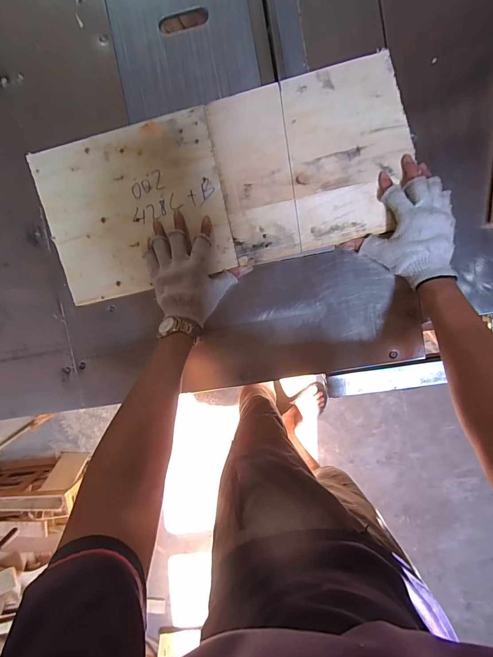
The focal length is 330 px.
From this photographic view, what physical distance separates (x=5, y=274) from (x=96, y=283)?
0.172 m

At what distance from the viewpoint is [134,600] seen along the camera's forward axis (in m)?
0.247

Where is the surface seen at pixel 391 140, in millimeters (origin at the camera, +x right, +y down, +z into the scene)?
(211, -275, 488)

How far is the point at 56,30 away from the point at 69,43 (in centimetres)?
2.7

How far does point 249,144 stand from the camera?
1.665ft

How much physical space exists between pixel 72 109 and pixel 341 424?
119.4 centimetres

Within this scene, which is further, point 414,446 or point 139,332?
point 414,446

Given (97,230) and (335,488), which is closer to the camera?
(97,230)

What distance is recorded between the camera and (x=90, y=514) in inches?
12.35

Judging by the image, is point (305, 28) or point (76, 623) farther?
point (305, 28)

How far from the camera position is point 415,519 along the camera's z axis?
1250 mm

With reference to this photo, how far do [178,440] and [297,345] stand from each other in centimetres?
105.2

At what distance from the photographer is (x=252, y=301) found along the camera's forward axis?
0.551 meters

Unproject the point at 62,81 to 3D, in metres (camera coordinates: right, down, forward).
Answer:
(-0.288, -0.386, 0.524)

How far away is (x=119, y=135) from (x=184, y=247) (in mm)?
206

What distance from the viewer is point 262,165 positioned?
510mm

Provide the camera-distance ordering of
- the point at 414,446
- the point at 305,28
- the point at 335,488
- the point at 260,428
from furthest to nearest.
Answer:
the point at 414,446 > the point at 335,488 > the point at 260,428 > the point at 305,28

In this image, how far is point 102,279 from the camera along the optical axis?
548mm

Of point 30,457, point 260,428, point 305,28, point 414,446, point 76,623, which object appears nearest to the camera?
point 76,623

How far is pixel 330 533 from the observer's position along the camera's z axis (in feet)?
1.657

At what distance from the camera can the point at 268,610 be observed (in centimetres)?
37.0

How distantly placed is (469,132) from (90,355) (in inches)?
26.98

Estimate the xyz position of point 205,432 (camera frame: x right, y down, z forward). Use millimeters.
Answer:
(-181, 452, 1459)
